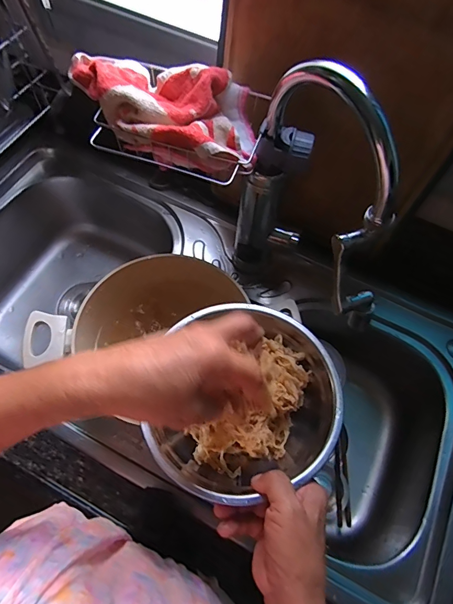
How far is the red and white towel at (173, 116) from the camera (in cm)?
42.8
